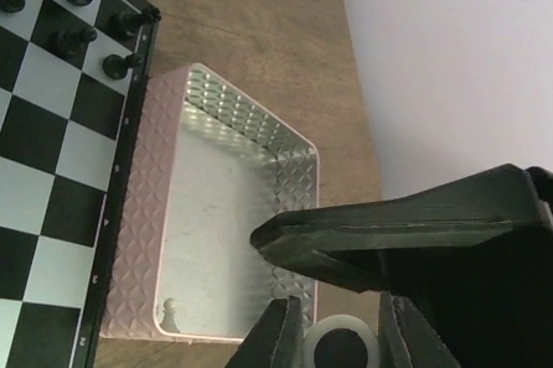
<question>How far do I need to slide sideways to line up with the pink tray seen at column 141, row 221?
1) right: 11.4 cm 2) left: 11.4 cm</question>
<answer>2</answer>
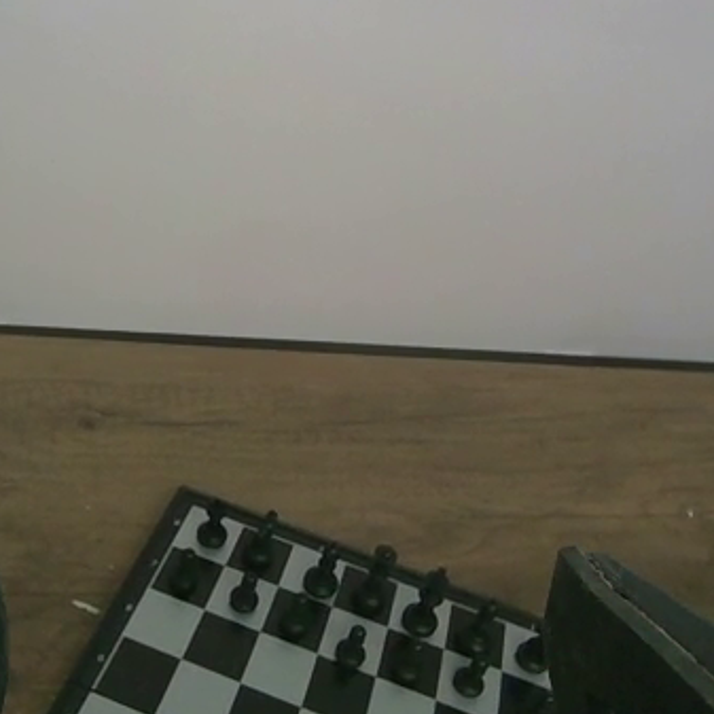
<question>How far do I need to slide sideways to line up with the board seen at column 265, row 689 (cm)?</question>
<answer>left: 0.5 cm</answer>
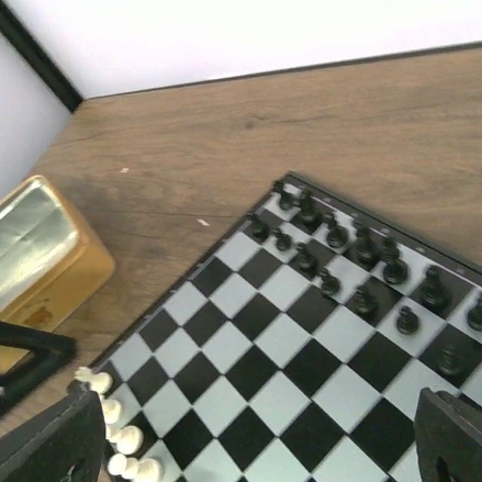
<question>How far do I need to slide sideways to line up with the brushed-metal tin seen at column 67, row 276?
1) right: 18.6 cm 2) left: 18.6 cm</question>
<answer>2</answer>
